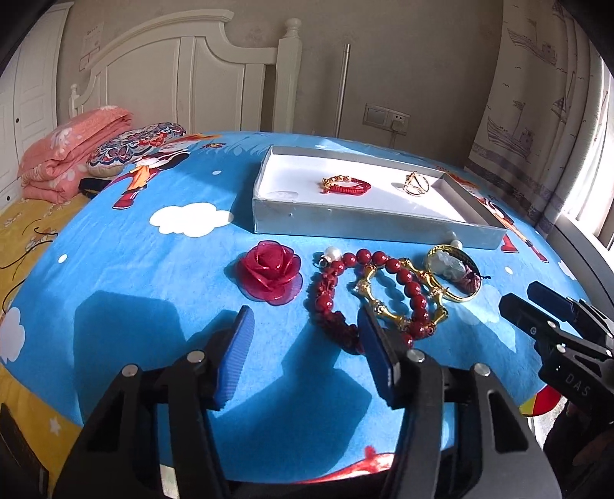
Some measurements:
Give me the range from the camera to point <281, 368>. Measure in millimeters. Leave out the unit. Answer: 113
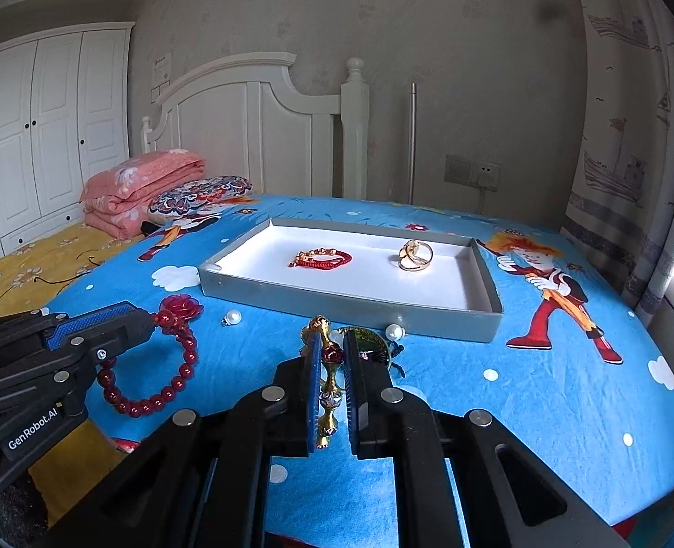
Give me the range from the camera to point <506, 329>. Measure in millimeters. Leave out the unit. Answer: 234
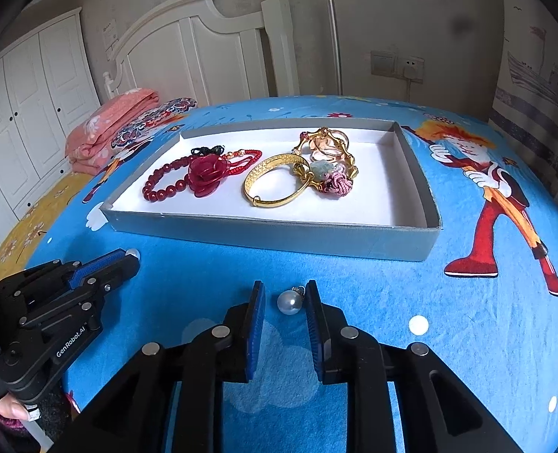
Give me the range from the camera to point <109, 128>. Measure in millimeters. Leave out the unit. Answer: 812
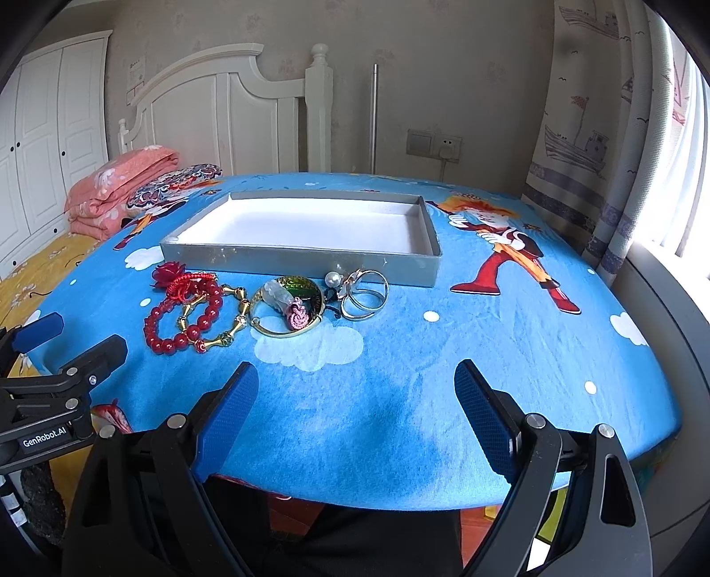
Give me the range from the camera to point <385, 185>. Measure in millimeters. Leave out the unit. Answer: 503
